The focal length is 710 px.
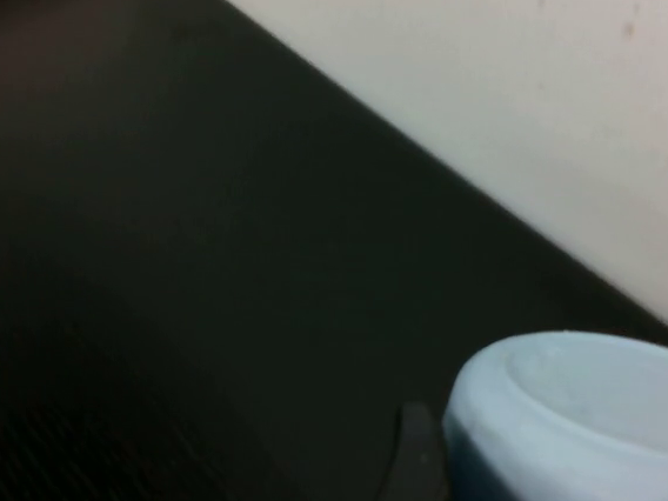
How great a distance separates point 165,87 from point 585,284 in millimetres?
244

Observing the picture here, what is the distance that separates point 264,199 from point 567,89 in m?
0.152

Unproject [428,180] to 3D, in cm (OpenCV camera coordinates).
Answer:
(4.9, -3.6, 36.6)

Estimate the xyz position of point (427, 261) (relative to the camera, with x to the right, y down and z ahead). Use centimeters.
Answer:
(4.4, 0.5, 33.6)

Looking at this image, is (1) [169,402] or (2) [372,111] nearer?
(1) [169,402]

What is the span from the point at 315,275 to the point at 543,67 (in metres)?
0.133

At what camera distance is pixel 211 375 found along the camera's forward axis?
294 mm

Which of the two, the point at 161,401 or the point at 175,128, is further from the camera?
the point at 175,128

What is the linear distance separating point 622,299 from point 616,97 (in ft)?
0.318

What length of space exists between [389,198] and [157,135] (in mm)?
127

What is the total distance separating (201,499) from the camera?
255 millimetres

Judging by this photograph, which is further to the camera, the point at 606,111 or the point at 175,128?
the point at 175,128

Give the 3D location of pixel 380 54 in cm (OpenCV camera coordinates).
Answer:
(2.3, -9.8, 35.7)

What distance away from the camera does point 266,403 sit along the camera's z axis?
287mm

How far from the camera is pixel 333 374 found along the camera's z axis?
0.972 ft

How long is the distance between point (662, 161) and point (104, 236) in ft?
0.786

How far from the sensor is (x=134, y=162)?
36.3 cm

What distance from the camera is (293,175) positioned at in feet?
1.205

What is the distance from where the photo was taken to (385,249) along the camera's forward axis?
34.0 centimetres

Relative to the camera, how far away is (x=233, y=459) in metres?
0.269

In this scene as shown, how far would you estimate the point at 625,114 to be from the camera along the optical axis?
26.9 centimetres
